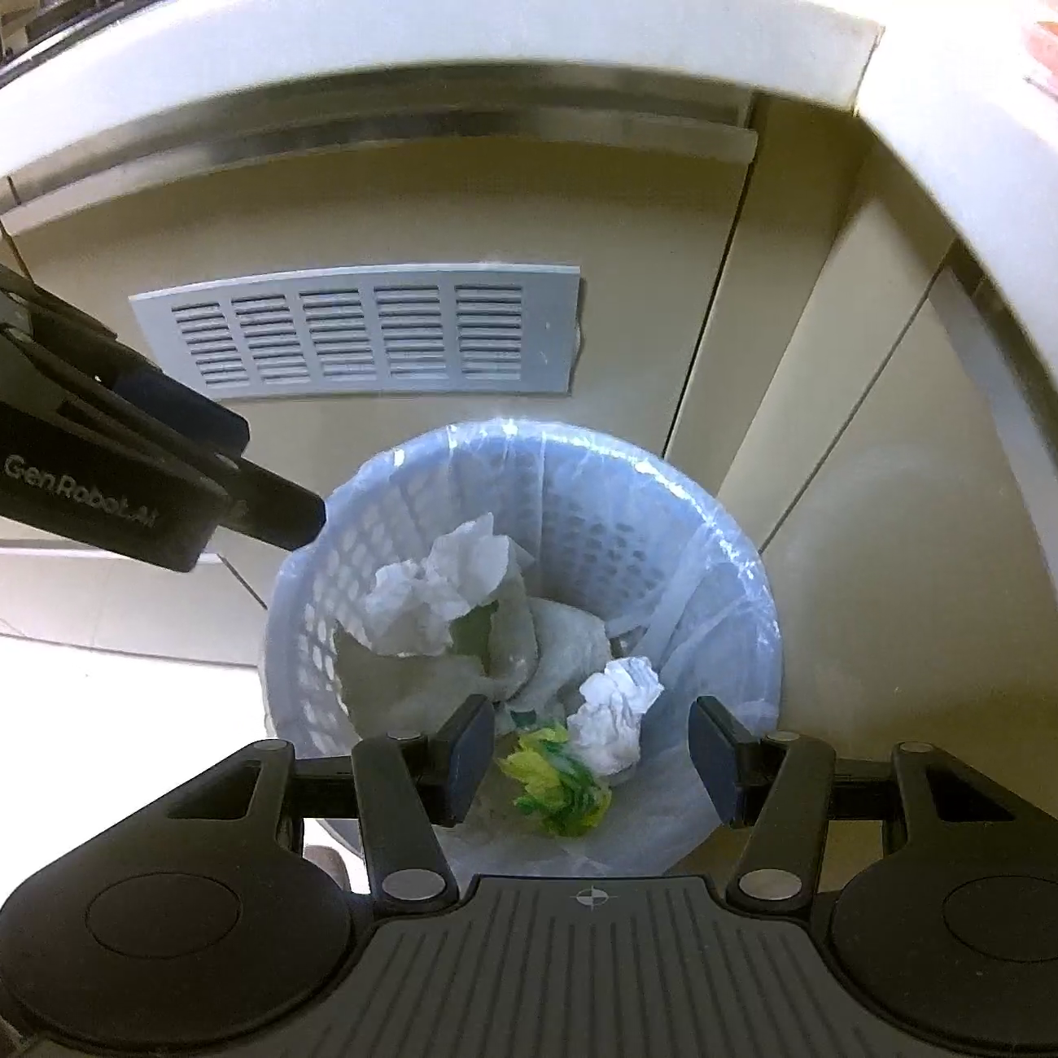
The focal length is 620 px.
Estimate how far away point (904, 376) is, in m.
0.179
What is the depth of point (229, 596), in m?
0.560
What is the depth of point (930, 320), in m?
0.159
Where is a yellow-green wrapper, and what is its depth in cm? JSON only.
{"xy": [561, 786], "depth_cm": 30.6}
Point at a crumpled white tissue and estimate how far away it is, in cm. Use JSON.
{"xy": [438, 597], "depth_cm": 32.4}
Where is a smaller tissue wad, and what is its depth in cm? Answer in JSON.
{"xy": [618, 718], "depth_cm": 33.1}
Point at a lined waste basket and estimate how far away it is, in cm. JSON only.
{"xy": [713, 561], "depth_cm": 30.6}
